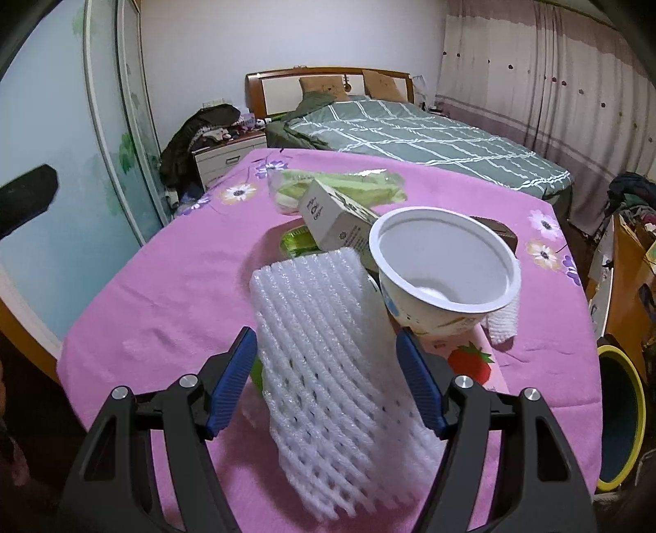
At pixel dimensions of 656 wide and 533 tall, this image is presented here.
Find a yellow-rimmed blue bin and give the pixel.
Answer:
[619,418]

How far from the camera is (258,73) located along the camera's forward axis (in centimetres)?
166.8

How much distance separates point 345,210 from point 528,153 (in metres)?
2.206

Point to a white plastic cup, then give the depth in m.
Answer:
(447, 270), 0.168 m

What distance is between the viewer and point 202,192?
5.815 ft

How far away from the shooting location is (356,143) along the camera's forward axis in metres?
1.177

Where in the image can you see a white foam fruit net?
(332, 369)

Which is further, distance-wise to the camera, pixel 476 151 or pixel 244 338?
pixel 476 151

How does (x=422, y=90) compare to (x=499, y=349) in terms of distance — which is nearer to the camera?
(x=499, y=349)

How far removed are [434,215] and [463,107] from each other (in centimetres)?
343.3

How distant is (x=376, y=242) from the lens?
0.136 metres

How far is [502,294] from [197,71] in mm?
2440

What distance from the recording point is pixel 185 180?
1694 mm

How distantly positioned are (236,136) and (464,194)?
1.881 metres

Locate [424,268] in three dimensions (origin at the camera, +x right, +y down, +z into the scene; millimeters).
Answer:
(72, 0, 175)

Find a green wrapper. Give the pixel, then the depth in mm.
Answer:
(340, 184), 215 mm

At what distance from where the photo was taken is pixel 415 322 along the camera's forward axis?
128 mm

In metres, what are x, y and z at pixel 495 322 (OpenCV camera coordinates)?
(0.149, 0.048, 0.181)

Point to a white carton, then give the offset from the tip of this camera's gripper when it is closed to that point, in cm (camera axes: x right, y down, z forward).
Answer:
(336, 217), offset (0.6, -6.9, 3.0)

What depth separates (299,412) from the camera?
96 mm

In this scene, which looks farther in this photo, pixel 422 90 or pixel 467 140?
pixel 422 90

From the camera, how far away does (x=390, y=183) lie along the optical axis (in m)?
0.226
